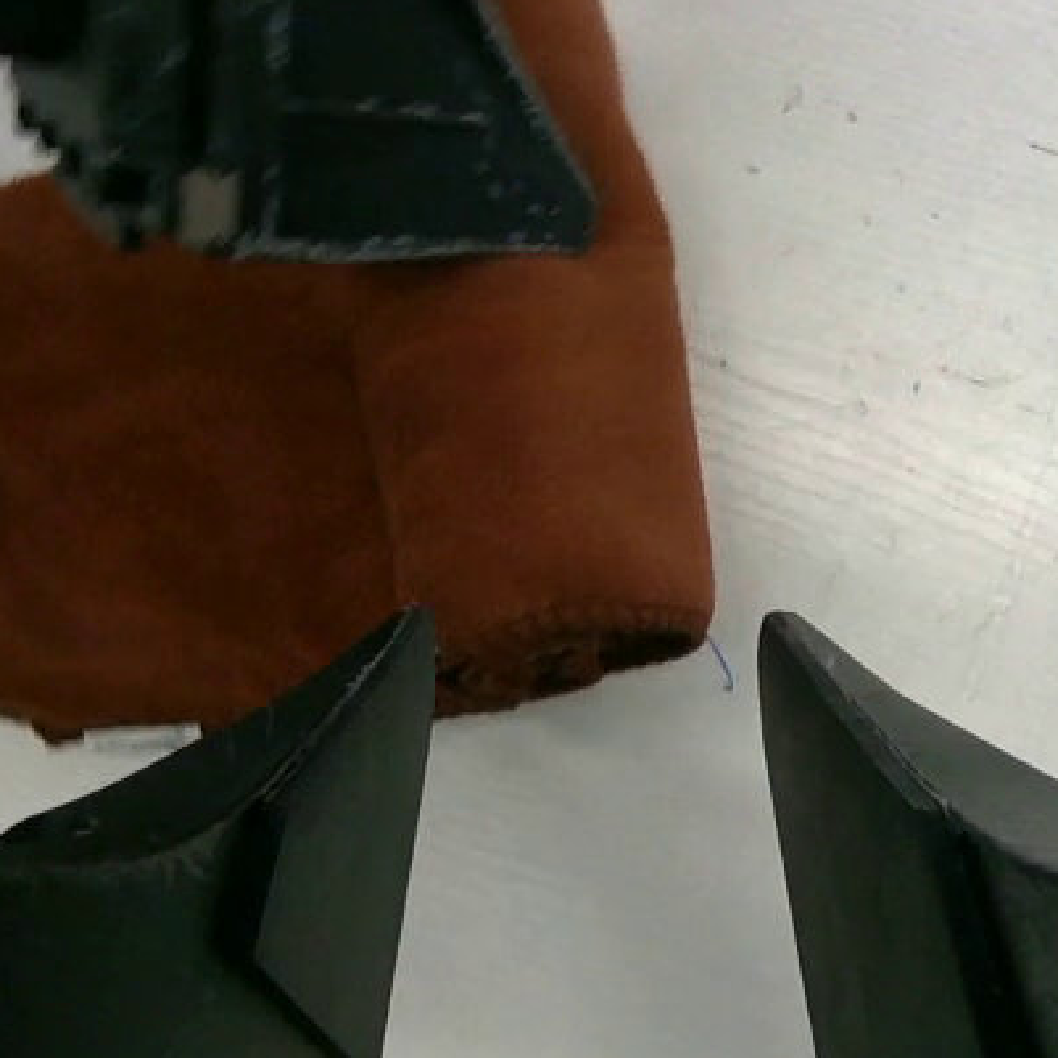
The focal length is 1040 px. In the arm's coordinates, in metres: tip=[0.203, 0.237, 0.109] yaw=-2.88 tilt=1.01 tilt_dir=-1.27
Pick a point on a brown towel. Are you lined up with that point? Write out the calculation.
Brown towel: pixel (228, 463)
Spot straight below the gripper: (615, 640)
Gap right in the picture ≈ -0.091 m
Gap up in the picture ≈ 0.041 m
Picture right, in the arm's axes = (cos(yaw), sin(yaw)) = (cos(-2.88), sin(-2.88)) = (-0.966, -0.259)
Picture up, in the arm's axes = (-sin(yaw), cos(yaw)) = (0.259, -0.966)
Move = gap right × picture right + gap up × picture up = -0.091 × (-0.966, -0.259) + 0.041 × (0.259, -0.966) = (0.099, -0.016) m
New position = tip + move = (0.203, 0.237) + (0.099, -0.016) = (0.302, 0.221) m
Length of the move = √(0.099² + (-0.016)²) = 0.100 m
Lined up (within 0.02 m)? 0.100 ≥ 0.02, so no
